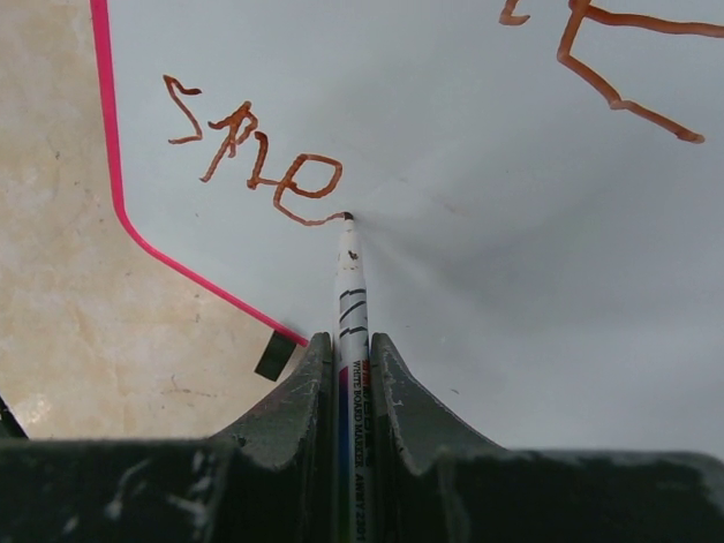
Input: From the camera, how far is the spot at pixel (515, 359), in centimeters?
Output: 19.9
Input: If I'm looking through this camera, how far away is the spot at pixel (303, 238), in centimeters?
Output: 20.4
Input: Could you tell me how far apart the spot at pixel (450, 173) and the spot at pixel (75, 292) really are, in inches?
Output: 9.4
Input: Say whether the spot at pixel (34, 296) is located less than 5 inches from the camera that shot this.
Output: No.
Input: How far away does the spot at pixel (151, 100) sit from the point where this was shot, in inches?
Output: 7.4
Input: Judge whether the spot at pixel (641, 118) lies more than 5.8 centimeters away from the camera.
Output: Yes.
